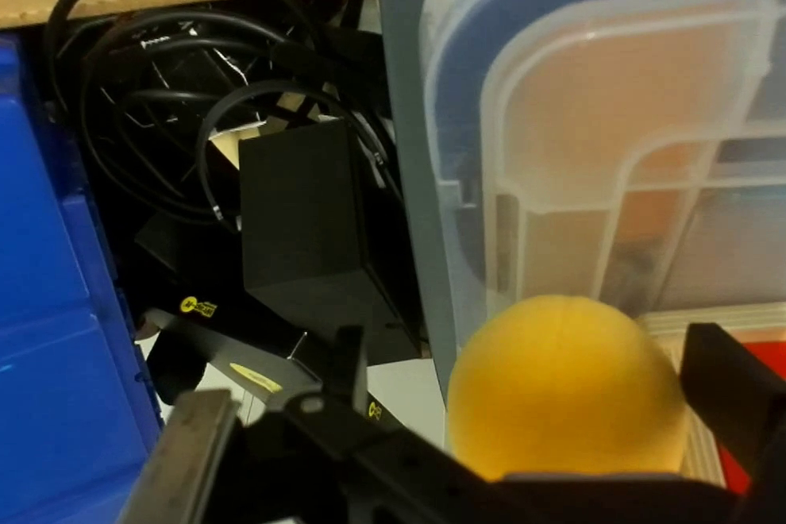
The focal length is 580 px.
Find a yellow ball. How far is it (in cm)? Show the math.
Location: (566, 388)
Opposite edges: (448, 390), (680, 381)
Size in pixels = sqrt((680 - 448)^2 + (390 - 381)^2) = 232 px
Real size ≈ 6.2 cm
Depth = focal length * real size / size in pixels = 580 * 6.2 / 232 = 15.5 cm
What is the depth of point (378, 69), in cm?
25.1
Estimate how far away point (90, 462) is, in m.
0.32
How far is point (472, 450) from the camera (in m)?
0.16
